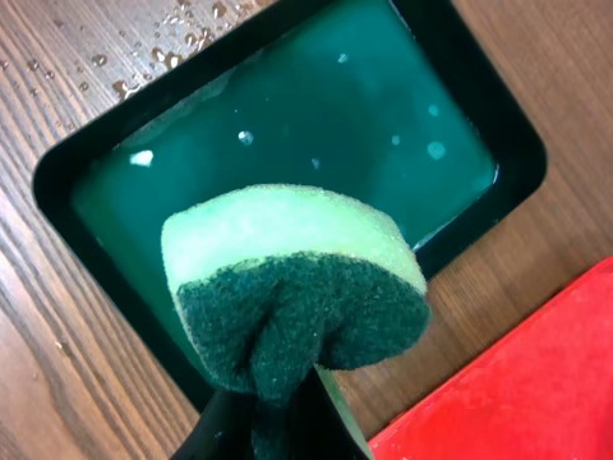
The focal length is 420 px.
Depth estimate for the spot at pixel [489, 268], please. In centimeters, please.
about 31.2 cm

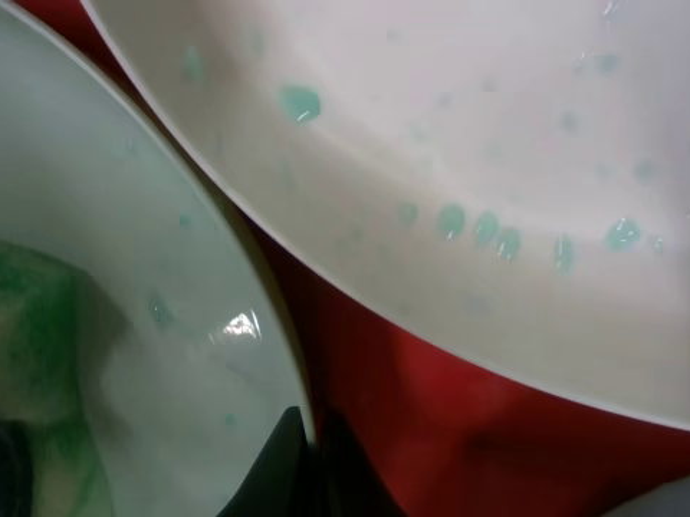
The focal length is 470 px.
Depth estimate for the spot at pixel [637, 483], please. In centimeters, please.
about 9.0 cm

